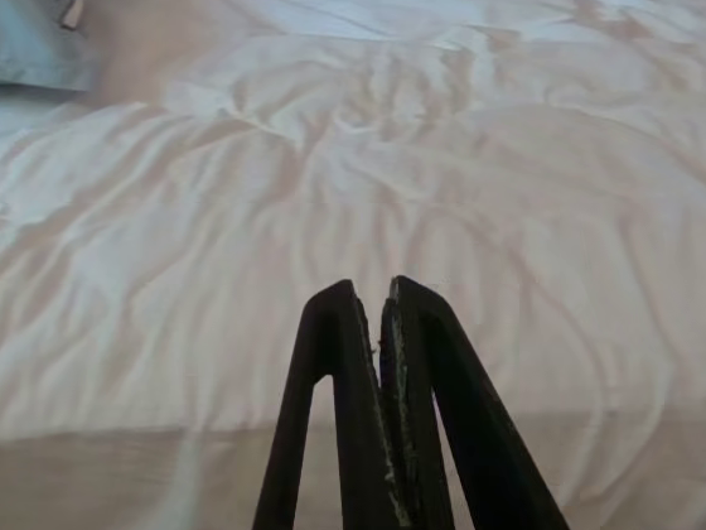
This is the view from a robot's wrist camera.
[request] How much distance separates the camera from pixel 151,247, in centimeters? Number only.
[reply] 54.7
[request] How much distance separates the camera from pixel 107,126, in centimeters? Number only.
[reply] 66.2
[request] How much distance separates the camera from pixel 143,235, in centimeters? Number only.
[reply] 55.6
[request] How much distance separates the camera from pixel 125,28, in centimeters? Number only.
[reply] 81.6
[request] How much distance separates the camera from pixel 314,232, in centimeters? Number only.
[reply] 56.1
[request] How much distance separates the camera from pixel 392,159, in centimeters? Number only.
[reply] 63.4
